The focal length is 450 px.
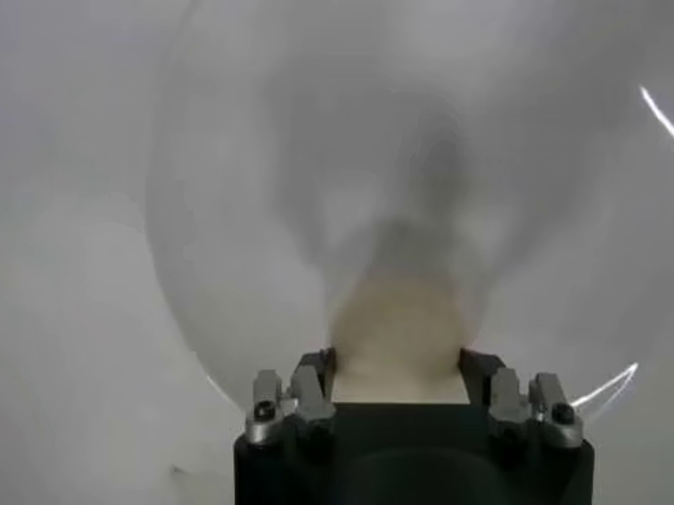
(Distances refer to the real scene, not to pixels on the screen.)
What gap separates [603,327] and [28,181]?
13.53 inches

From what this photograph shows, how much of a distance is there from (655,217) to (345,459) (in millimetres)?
233

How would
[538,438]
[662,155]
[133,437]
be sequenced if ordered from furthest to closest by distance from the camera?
1. [133,437]
2. [662,155]
3. [538,438]

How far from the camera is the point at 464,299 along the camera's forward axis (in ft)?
0.843

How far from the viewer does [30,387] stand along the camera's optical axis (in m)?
0.276

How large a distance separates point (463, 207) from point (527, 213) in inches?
1.54

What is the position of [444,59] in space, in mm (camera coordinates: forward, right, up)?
(240, 59, 105)

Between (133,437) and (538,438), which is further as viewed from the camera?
(133,437)

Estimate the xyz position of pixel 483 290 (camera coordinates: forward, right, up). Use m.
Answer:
(0.258, 0.087, -0.022)

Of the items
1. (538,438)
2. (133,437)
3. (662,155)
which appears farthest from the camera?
(133,437)

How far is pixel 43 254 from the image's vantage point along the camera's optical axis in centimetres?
26.6

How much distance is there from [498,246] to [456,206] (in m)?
0.035

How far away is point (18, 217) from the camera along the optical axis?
0.264 meters

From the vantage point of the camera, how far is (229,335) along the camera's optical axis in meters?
0.259

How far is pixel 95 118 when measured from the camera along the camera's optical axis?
0.257 metres

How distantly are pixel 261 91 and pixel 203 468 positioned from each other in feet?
0.733

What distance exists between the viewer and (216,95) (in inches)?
9.34

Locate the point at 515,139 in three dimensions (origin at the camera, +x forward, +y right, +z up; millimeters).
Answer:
(248, 102, 65)

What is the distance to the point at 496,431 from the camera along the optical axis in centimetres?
14.3

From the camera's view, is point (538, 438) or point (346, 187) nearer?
point (538, 438)

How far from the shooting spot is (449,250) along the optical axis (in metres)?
0.254

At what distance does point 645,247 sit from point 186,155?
0.268 m
